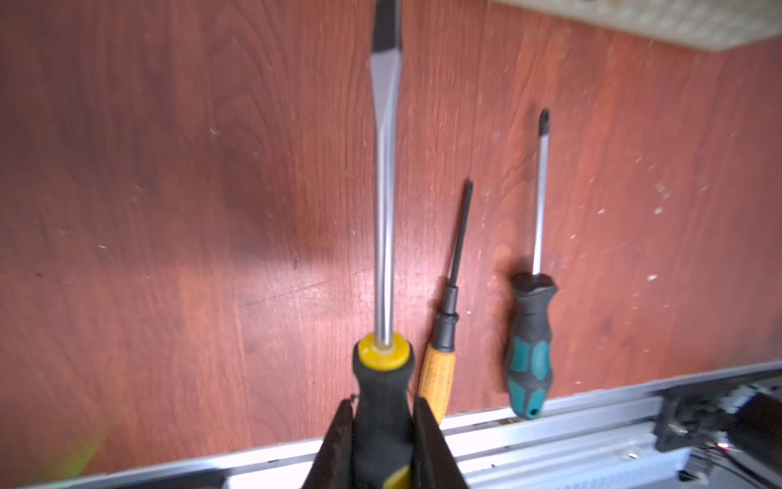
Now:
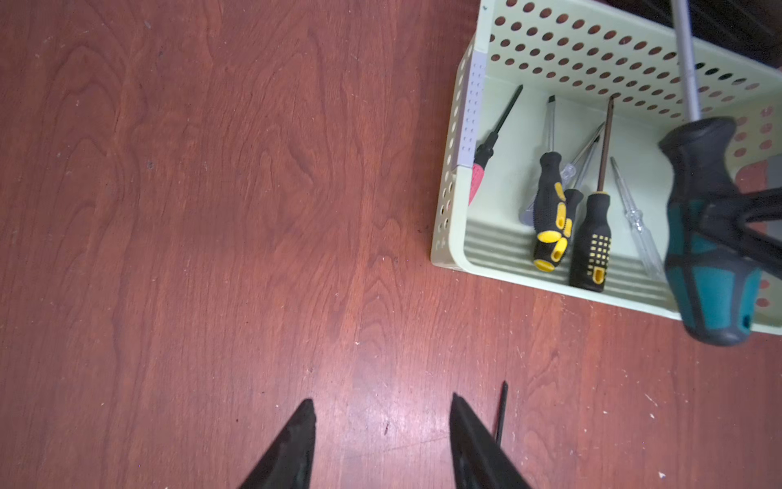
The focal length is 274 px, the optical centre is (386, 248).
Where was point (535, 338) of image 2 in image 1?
[518, 109]
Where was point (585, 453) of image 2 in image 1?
[568, 263]
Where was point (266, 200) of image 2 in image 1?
out of view
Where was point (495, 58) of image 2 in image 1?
out of view
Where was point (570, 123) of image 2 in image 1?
out of view
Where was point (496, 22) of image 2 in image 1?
out of view
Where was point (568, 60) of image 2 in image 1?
out of view
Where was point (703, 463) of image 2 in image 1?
[701, 258]
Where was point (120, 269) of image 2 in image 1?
out of view
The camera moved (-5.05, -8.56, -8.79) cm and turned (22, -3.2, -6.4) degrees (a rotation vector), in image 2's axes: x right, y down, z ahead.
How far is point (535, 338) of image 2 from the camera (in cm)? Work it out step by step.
Same point in image 1: (518, 109)
Lens distortion: small, but non-square pixels can throw off triangulation
Depth by eye ≈ 27.2 cm
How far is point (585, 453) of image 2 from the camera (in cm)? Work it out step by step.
Same point in image 1: (568, 263)
Lens distortion: small, but non-square pixels can throw off triangulation
Depth by eye ≈ 27.1 cm
